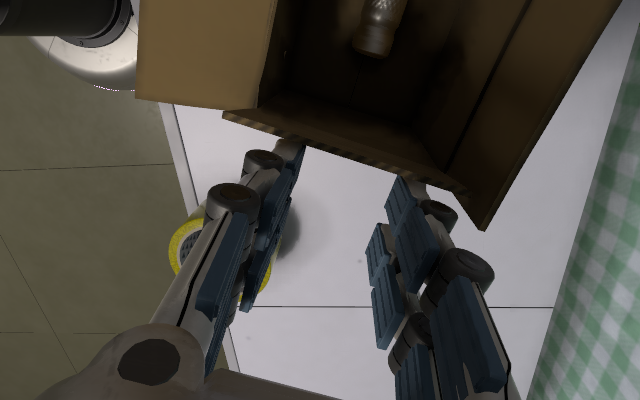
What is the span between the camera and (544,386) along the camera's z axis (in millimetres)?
444

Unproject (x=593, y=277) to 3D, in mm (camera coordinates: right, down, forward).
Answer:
(287, 81, 354)

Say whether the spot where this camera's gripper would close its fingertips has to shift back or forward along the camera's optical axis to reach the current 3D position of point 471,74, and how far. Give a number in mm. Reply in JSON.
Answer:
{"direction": "forward", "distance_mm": 47}

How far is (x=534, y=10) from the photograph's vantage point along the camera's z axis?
0.151m

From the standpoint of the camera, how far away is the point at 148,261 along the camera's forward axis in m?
1.342

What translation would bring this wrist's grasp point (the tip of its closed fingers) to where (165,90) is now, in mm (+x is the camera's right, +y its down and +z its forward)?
(-84, -64, 19)

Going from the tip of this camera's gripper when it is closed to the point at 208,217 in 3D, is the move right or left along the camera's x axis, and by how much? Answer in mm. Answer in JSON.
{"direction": "left", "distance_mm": 38}

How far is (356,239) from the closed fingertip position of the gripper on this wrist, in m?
0.214

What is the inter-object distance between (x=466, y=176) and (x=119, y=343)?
0.162 metres

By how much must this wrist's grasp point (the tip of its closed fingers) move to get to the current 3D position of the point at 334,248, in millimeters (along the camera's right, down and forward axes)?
(9, 43, 216)

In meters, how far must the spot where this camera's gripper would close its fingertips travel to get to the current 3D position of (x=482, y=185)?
0.067

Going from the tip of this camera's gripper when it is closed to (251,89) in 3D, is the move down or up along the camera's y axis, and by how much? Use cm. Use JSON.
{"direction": "up", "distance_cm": 7.0}

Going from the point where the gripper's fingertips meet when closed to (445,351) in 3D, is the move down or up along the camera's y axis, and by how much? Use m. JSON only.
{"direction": "down", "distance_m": 0.029}

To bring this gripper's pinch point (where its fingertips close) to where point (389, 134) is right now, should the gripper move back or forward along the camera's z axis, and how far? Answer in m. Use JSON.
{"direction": "forward", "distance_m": 0.101}

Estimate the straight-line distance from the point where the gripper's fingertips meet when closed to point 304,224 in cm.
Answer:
20.8

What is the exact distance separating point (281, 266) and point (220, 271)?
1.046 feet

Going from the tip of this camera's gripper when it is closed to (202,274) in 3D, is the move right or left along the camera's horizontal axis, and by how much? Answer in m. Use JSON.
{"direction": "left", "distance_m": 0.030}

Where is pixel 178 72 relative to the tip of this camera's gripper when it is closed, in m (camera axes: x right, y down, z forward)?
(-0.076, -0.072, 0.017)

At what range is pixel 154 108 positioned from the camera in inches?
42.10

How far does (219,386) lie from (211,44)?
6.26 inches
